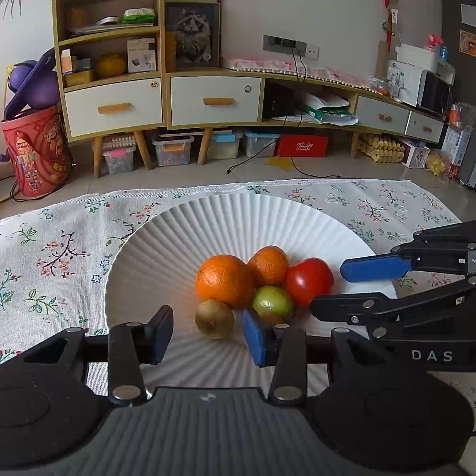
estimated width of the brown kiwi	0.027 meters
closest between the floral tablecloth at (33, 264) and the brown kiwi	The brown kiwi
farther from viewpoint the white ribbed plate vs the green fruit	The white ribbed plate
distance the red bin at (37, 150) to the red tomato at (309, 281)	1.067 meters
